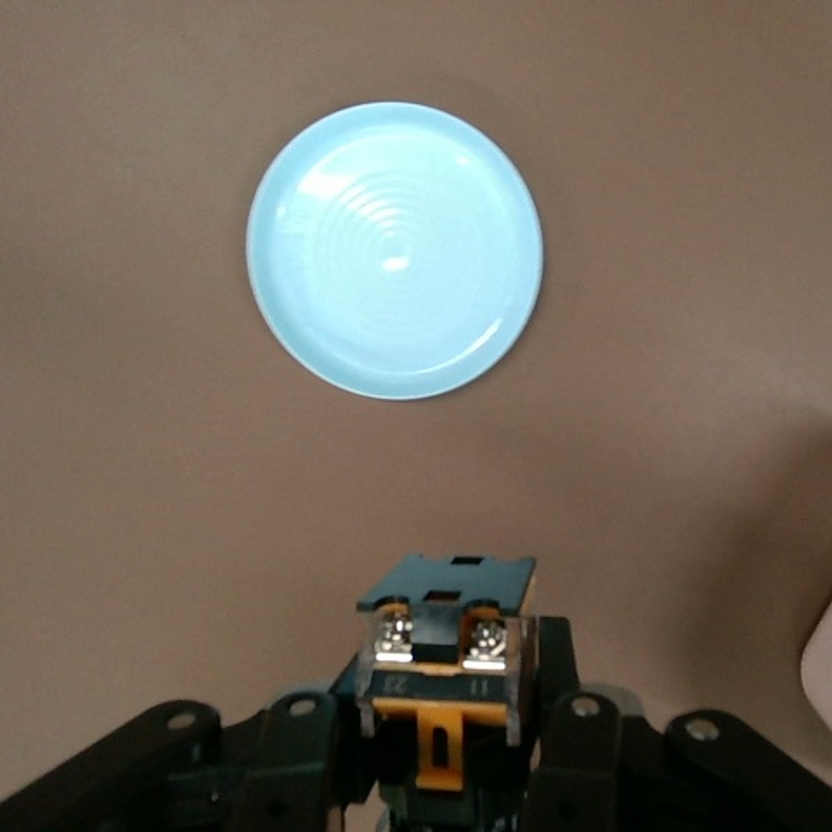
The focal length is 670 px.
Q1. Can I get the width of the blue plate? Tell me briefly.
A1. Approximately 18.6 cm.

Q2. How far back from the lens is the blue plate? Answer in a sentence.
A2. The camera is 44.0 cm from the blue plate.

